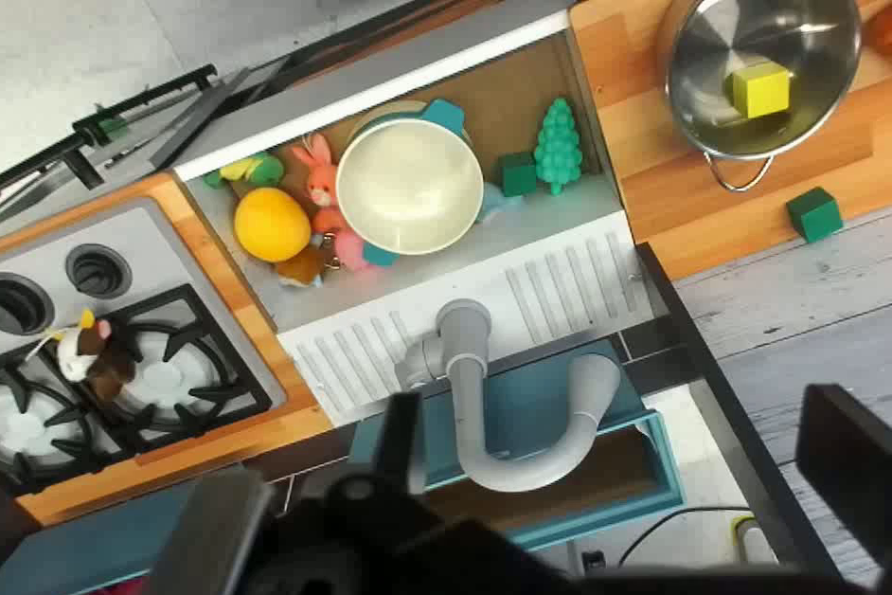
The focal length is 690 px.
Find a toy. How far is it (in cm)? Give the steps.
Position in the image: (558, 153)
Edge pixels: (549, 107), (563, 186)
Apparent size = sqrt((563 - 549)^2 + (186 - 107)^2) = 80 px
True size ≈ 7.1 cm
Distance from the camera = focal length * true size / apparent size = 690 * 7.1 / 80 = 61.2 cm
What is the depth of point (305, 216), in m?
0.62
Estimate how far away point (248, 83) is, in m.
0.75
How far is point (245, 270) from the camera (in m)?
0.60
